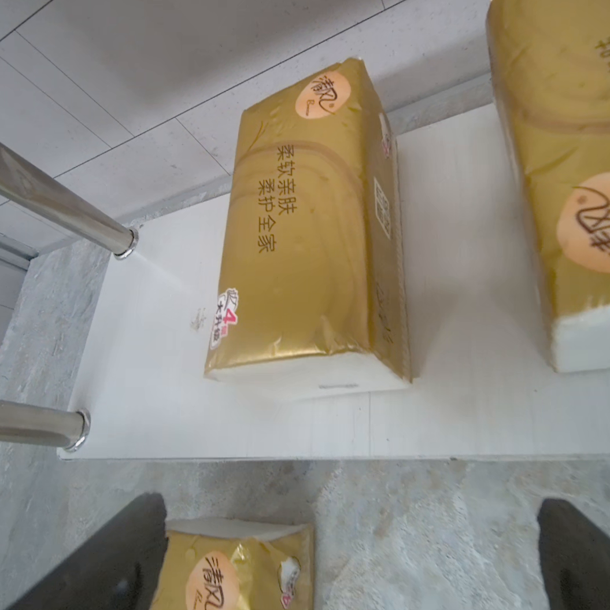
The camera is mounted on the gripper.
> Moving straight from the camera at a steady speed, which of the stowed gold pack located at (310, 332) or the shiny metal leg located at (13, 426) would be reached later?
the shiny metal leg
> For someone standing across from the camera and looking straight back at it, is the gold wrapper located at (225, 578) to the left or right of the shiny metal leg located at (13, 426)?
left
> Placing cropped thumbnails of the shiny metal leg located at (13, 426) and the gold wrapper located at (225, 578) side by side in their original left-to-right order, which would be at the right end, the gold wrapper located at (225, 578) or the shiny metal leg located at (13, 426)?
the gold wrapper
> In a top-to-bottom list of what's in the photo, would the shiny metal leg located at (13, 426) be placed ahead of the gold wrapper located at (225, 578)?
yes
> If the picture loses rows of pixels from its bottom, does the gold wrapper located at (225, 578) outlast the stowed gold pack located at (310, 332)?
no
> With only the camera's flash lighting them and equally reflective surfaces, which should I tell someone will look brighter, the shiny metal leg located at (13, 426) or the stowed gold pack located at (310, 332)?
the stowed gold pack
